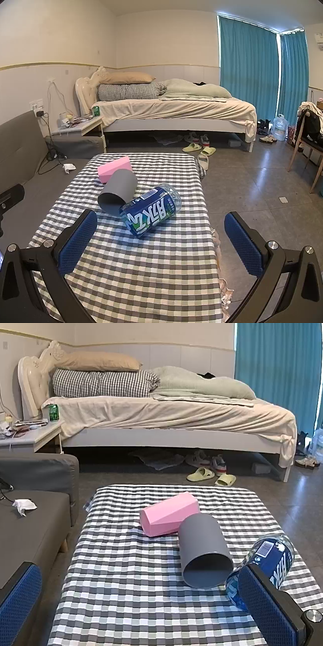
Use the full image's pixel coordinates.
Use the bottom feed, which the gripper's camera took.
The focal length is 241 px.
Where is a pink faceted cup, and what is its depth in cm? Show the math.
Pixel: (168, 513)
Endpoints: (141, 528), (198, 504)
Size in the image = sqrt((198 - 141)**2 + (528 - 504)**2) = 62 px
Real size ~ 10.7 cm
Distance = focal length * real size / size in the image = 241 * 10.7 / 62 = 41.6 cm
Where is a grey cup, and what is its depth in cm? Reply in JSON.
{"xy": [203, 551], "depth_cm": 29.0}
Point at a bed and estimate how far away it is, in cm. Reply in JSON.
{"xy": [168, 413], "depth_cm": 160.6}
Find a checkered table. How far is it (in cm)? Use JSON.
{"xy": [148, 639], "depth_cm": 24.7}
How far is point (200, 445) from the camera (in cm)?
167.5
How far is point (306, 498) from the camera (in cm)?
156.0
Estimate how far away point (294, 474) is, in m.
1.960
